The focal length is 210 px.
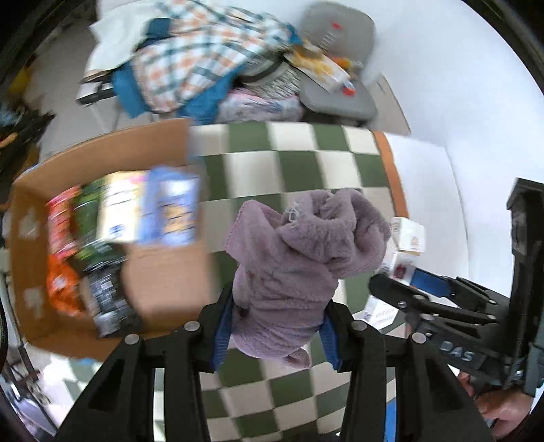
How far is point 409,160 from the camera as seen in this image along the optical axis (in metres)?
0.421

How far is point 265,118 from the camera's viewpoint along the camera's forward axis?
86.5 cm

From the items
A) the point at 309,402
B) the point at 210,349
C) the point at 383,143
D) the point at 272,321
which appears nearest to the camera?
the point at 210,349

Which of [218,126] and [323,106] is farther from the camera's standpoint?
[323,106]

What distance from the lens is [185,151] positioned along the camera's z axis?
0.243m

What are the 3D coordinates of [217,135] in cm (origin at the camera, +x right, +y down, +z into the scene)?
(-9.2, -15.8, 31.1)

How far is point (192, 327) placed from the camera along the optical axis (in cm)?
7.4

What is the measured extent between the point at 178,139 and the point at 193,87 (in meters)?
0.583

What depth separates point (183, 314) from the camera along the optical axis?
0.258 m

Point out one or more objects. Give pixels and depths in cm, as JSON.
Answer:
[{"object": "purple fleece cloth", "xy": [303, 269], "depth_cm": 8.3}, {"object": "cardboard box", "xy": [163, 275], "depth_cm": 25.9}]

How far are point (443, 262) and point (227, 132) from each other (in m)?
0.600

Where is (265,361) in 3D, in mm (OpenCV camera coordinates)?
(-13, 207, 287)

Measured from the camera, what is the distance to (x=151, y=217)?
215 mm

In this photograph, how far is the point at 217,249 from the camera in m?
0.292

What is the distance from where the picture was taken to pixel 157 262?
259 mm

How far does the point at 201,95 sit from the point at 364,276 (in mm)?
798

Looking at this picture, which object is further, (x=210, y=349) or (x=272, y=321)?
(x=272, y=321)

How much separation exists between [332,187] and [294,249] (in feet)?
0.968
